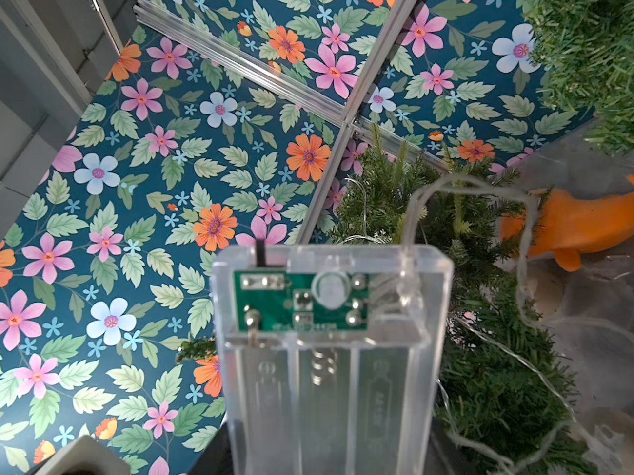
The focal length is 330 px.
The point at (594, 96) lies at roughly 28.4 cm from the camera.
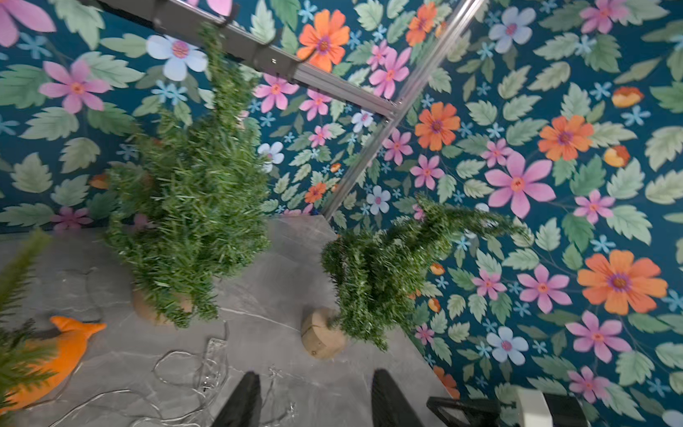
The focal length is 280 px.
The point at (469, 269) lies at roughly 77.3 cm from the camera.
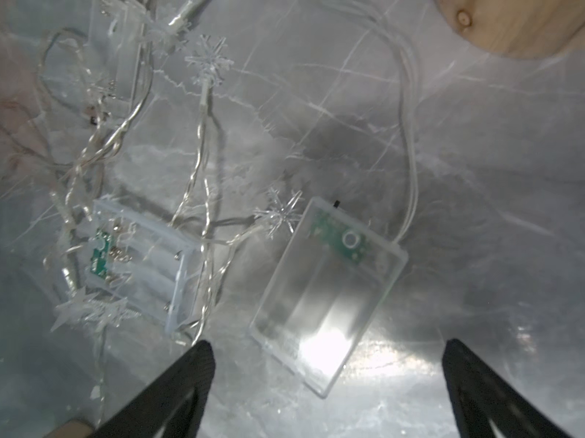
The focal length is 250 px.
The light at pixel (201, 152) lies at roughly 16.1 cm from the camera.
